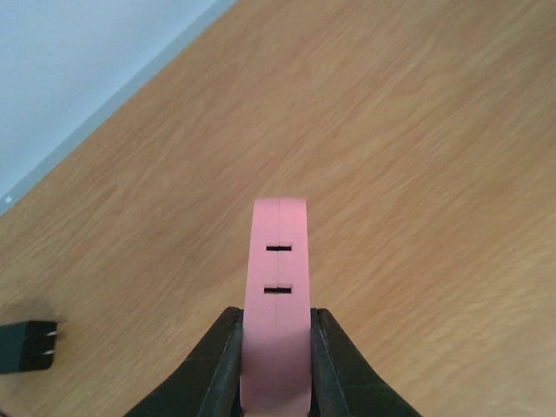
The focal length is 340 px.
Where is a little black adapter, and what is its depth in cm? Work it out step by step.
Location: (26, 347)
Endpoints: (28, 321), (28, 371)
Apparent size = 371 - 321 = 50 px
Physical size: about 3.4 cm
Depth = focal length * physical size / apparent size = 340 * 3.4 / 50 = 23.1 cm
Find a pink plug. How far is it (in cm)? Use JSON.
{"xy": [278, 261], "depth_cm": 9.2}
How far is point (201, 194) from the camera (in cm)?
26.5
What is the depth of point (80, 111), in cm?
33.5
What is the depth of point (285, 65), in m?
0.277
